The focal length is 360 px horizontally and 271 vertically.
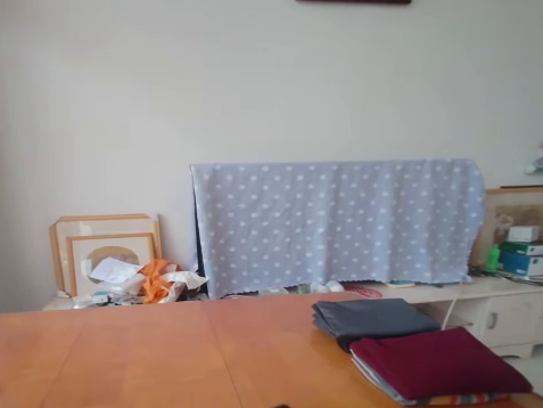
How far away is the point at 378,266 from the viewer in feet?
5.848

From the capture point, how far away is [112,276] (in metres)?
1.472

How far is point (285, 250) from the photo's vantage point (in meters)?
1.612

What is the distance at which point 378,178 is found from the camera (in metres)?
1.738

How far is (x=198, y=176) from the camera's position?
1.426 metres

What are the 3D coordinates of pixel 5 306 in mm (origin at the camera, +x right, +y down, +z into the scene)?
(-1320, 664, 1522)

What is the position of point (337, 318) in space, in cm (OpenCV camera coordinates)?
(12.8, 30.8, 71.9)

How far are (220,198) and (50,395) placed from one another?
1.085 m

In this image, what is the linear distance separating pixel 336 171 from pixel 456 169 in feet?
1.929

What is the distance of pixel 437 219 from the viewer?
6.169 feet

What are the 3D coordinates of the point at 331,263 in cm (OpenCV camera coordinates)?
(26.5, 36.9, 170.1)

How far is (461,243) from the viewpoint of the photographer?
1943 millimetres

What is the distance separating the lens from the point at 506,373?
0.561 meters

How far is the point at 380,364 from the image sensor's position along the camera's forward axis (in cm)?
56.6
